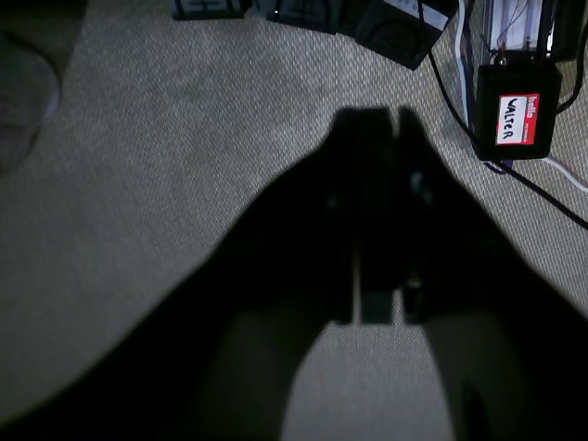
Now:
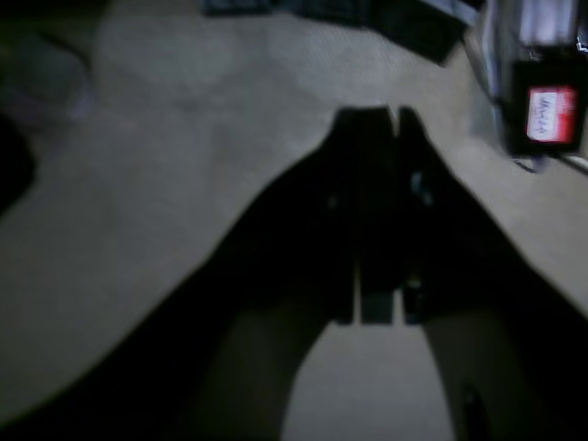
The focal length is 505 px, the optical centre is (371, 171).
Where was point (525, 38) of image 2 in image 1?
[494, 43]
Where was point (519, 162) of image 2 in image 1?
[489, 164]
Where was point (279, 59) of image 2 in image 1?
[251, 62]
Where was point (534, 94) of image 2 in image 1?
[503, 98]
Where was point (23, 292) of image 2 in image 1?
out of view
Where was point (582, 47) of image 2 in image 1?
[549, 53]
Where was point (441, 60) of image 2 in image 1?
[412, 64]
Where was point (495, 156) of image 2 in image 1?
[467, 157]
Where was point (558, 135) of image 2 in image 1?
[526, 137]
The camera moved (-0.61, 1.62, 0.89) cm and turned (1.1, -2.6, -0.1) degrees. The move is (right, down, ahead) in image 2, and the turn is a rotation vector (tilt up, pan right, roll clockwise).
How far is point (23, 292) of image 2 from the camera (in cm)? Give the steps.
In image 1: out of view, so can't triangulate
Depth ≈ 95.4 cm
